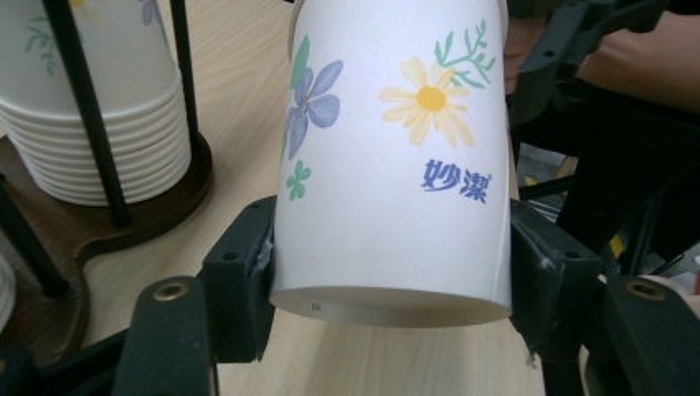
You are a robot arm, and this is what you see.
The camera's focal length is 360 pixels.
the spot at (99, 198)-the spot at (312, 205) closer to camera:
the spot at (312, 205)
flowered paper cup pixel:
(388, 155)
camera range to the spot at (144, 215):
17.5 centimetres
